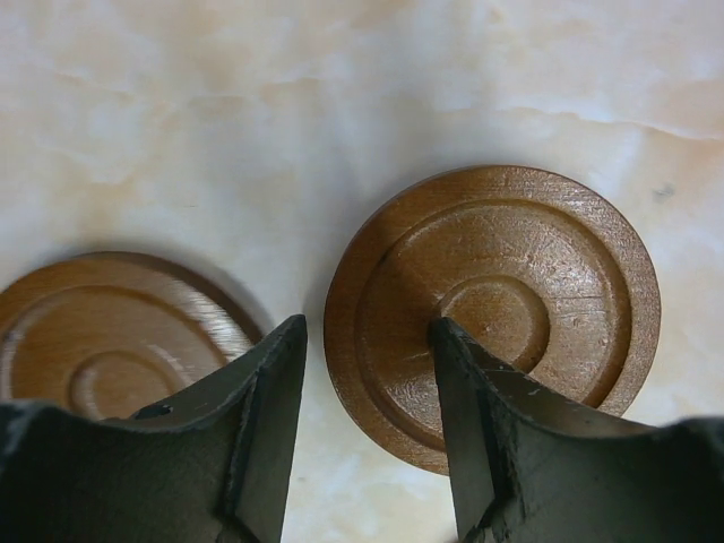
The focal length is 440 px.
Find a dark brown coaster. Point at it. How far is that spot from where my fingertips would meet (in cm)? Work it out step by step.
Where the fingertips would meet: pixel (370, 329), depth: about 14.9 cm
Dark brown coaster: pixel (532, 272), depth: about 14.3 cm
Ahead = object depth - fingertip depth = 14.3 - 14.9 = -0.6 cm
Right of the fingertips: about 5.2 cm
Down from the fingertips: about -1.9 cm
Total distance = sqrt(ahead^2 + right^2 + down^2) = sqrt((-0.6)^2 + 5.2^2 + (-1.9)^2) = 5.6 cm
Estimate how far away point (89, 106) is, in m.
0.14
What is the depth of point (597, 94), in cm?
13.4
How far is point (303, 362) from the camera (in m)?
0.14
